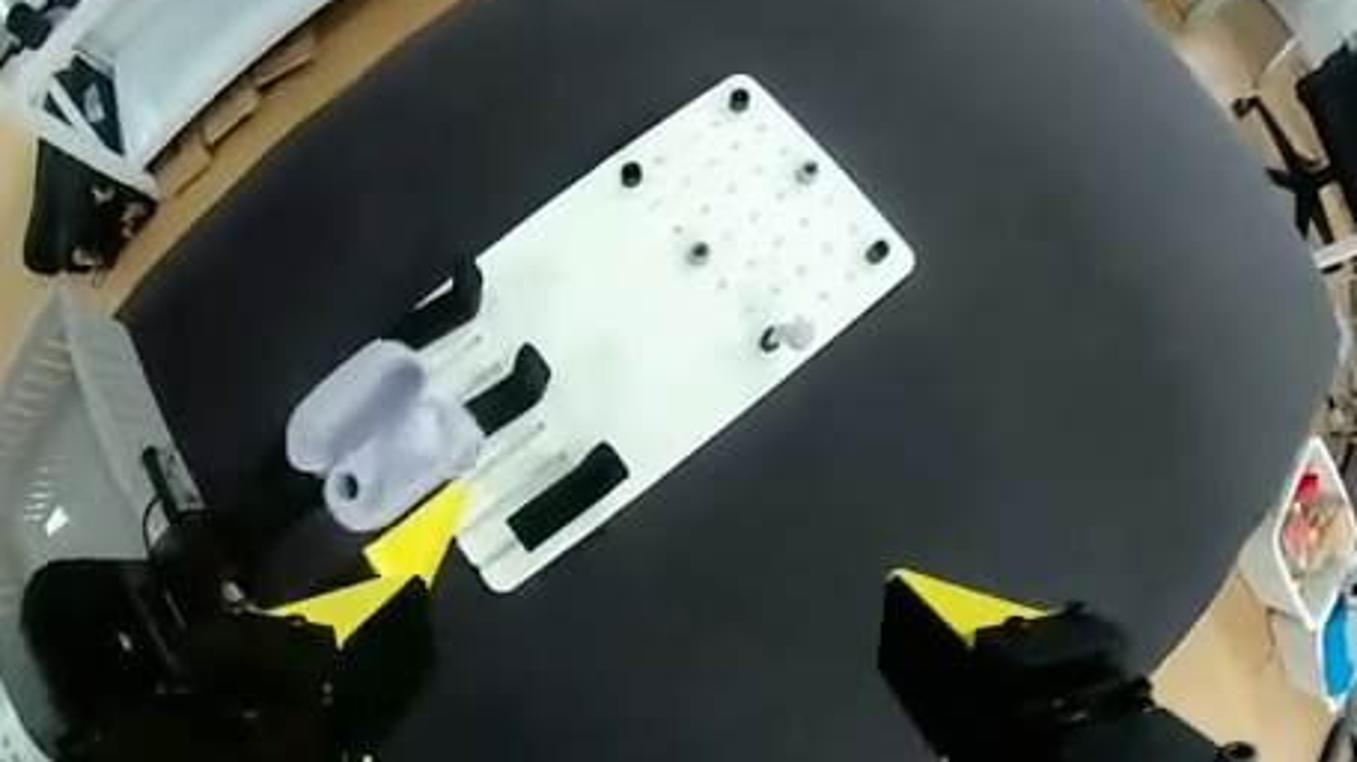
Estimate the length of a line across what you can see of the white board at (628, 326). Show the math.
Actual span ~ 15.7 cm
Edges: (540, 213), (714, 435)
Span in the image = sqrt((714 - 540)**2 + (435 - 213)**2) = 282 px
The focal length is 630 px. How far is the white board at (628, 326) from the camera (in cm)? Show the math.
Distance = focal length * actual span / span in the image = 630 * 15.7 / 282 = 35.1 cm
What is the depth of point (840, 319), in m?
0.335
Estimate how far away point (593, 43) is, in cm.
36.9
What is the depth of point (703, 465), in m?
0.328
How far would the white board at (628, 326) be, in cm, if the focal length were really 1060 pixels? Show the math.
Distance = focal length * actual span / span in the image = 1060 * 15.7 / 282 = 59.0 cm
